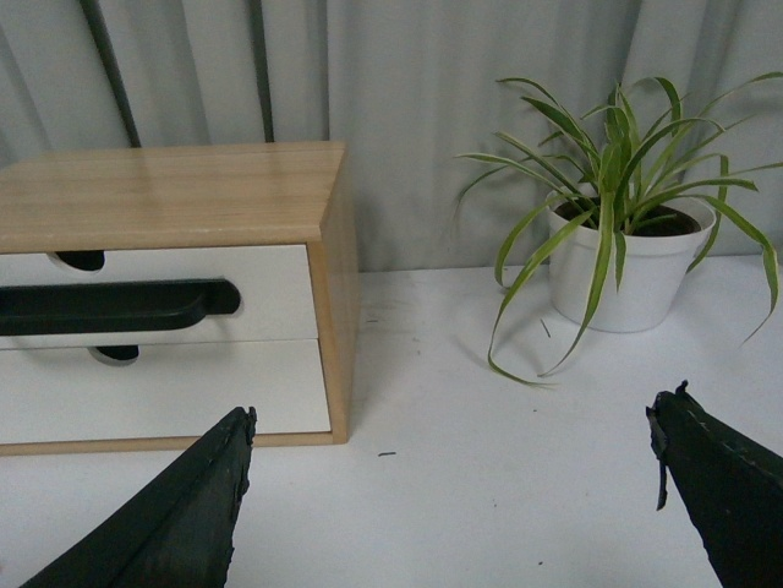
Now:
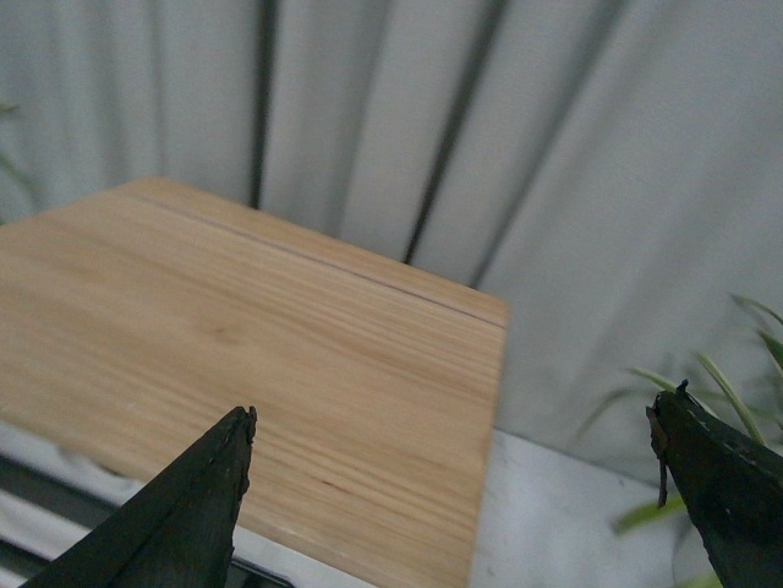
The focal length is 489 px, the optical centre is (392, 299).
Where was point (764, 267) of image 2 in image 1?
[505, 49]
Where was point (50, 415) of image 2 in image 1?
[31, 233]
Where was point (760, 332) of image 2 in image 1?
[527, 99]
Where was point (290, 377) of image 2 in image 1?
[189, 192]
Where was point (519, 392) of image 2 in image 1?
[400, 226]
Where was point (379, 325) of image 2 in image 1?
[249, 165]
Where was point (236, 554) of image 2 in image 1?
[185, 276]
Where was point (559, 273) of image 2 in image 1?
[380, 112]
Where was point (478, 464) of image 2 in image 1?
[326, 190]
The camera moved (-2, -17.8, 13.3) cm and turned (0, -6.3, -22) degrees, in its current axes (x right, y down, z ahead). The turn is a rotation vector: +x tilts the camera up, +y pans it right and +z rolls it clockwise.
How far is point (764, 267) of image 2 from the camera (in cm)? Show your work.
Match in image 1: (505, 49)
Lens distortion: small
Corrected for the turn = (505, 49) rotated by (0, 6.3, 22) degrees = (653, 112)
Parallax in y = 112 − 267 = -155 px
Pixels from centre = 112 − 299 = -187 px
Depth = (focal length × move down − pixels from centre × move ahead) ÷ parallax = (489 × (-17.8) − (-187) × 13.3) ÷ (-155) = (-8704.2 − (-2487.1)) ÷ (-155) = -6217.1 ÷ (-155) = 40.1 cm
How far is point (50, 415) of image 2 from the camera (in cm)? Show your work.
Match in image 1: (31, 233)
Lens distortion: small
Corrected for the turn = (31, 233) rotated by (0, 6.3, 22) degrees = (153, 125)
Parallax in y = 125 − 415 = -290 px
Pixels from centre = 125 − 299 = -174 px
Depth = (focal length × move down − pixels from centre × move ahead) ÷ parallax = (489 × (-17.8) − (-174) × 13.3) ÷ (-290) = (-8704.2 − (-2314.2)) ÷ (-290) = -6390 ÷ (-290) = 22.0 cm
